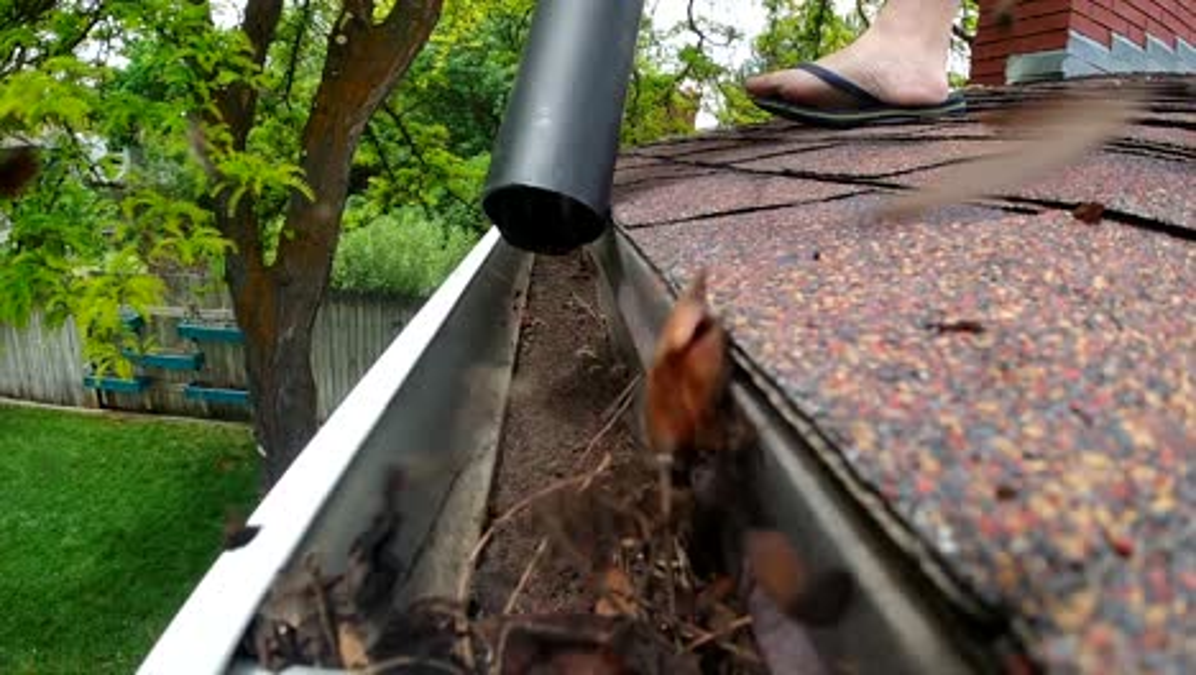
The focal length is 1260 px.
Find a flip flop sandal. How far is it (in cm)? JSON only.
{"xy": [862, 106], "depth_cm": 153.6}
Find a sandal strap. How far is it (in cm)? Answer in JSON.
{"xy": [842, 85], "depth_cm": 153.7}
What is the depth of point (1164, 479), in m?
0.632
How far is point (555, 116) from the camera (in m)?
1.098
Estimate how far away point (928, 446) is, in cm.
64.6
